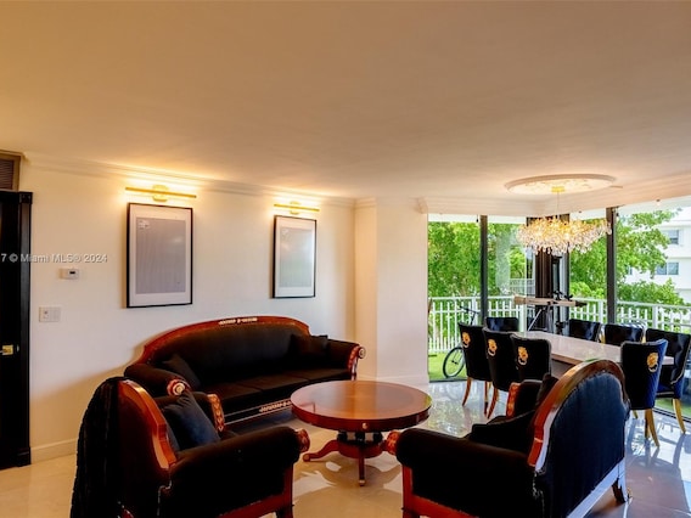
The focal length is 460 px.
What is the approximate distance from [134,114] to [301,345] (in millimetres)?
3057

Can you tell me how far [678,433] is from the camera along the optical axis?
4216 millimetres

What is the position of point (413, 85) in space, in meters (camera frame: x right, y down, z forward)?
(0.32, -0.81, 2.18)

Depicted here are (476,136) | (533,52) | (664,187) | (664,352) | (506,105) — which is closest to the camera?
(533,52)

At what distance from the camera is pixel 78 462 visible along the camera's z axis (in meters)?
2.41

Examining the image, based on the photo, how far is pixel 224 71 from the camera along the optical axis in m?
2.03

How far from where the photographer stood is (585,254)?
5.97m

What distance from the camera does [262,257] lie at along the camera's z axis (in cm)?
516

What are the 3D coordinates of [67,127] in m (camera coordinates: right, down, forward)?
(-1.74, -0.83, 2.89)

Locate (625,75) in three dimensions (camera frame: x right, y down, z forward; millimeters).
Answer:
(1245, -813, 2074)

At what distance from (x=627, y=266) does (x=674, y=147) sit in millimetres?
2399

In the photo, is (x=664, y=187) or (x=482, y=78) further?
(x=664, y=187)

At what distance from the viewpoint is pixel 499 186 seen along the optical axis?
16.4 feet

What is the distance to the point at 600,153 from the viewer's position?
3.52 m

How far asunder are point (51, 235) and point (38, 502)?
1953mm

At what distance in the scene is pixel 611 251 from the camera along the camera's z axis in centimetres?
547

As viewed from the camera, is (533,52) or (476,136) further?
(476,136)

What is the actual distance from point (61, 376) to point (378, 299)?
3.44 m

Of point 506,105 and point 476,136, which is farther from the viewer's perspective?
point 476,136

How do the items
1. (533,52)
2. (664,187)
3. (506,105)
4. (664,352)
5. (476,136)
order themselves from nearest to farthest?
(533,52)
(506,105)
(476,136)
(664,352)
(664,187)

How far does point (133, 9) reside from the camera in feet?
5.02

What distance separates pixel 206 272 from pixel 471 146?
2865mm

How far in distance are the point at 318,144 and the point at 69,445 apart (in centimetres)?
316
